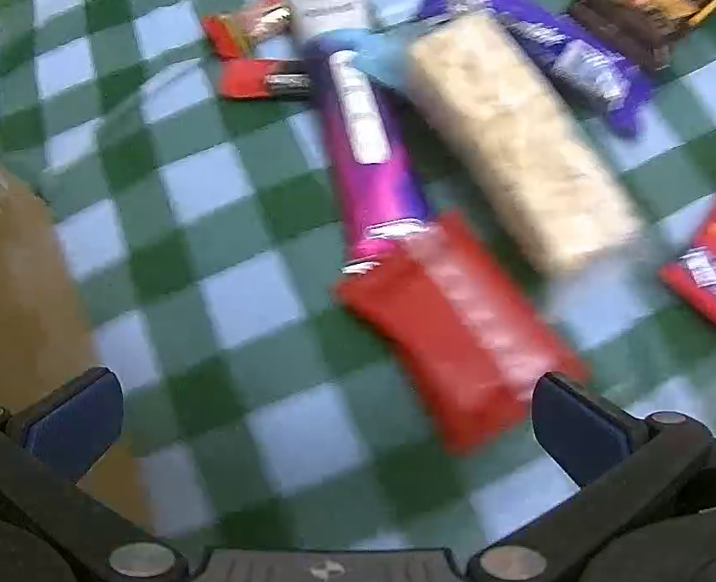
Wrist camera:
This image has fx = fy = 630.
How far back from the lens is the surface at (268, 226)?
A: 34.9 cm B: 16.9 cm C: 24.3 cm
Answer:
C
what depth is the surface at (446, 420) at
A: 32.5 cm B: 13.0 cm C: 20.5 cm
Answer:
C
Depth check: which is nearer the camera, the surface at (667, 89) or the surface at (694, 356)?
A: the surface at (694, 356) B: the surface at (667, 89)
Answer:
A
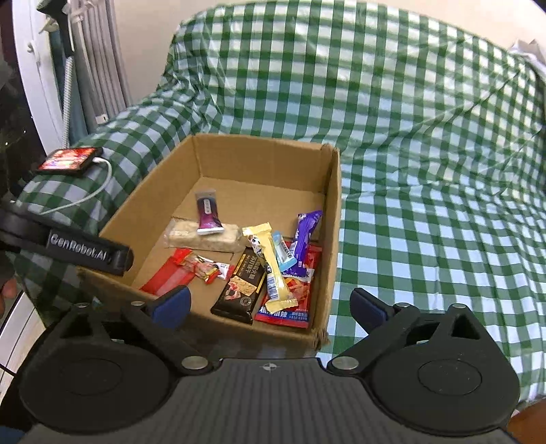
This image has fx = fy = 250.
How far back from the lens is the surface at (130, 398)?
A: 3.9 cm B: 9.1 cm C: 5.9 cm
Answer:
A
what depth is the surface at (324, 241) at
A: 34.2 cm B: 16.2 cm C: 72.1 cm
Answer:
A
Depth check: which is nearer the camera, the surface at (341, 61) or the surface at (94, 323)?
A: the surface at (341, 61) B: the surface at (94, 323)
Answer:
B
